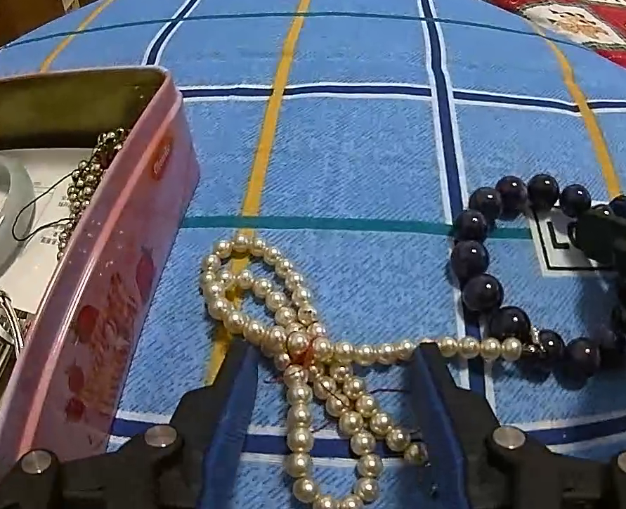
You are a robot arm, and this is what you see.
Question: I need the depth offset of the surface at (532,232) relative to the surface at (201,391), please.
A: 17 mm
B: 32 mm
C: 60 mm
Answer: C

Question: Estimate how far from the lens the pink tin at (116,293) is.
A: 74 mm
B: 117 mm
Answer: B

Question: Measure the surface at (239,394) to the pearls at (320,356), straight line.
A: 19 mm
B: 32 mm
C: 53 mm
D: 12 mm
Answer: B

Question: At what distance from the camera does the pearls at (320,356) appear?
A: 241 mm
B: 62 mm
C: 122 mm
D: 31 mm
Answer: C

